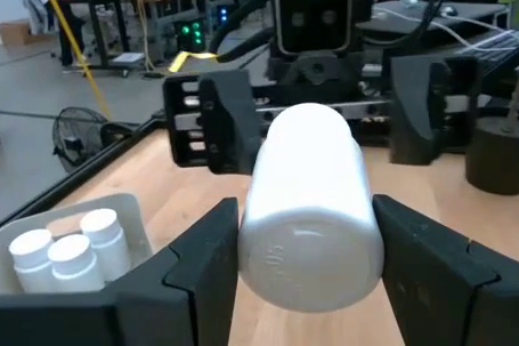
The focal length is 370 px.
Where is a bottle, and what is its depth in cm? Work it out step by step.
Pixel: (311, 243)
Opposite edges: (245, 208), (372, 208)
Apparent size = 372 - 245 = 127 px
Actual size ~ 3.3 cm
Distance from the camera = focal length * actual size / apparent size = 370 * 3.3 / 127 = 9.6 cm
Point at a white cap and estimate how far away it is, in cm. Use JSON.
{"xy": [30, 244], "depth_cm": 35.5}
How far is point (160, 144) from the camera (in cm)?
73.1
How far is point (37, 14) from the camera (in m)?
5.68
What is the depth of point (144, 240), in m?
0.42
